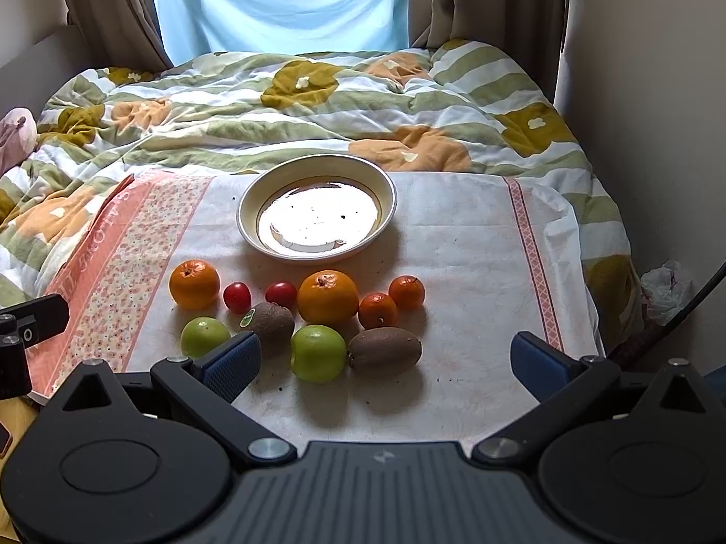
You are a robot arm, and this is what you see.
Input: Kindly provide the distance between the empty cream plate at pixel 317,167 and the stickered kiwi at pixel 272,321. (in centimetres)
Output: 26.7 cm.
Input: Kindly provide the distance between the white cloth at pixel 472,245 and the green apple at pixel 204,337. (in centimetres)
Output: 31.9 cm.
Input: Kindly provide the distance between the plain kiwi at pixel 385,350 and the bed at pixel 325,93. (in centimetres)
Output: 89.5 cm.
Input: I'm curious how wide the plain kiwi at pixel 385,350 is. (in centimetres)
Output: 4.6 cm.
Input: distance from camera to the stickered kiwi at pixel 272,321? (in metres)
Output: 0.353 m.
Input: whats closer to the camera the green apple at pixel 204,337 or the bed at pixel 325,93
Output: The green apple.
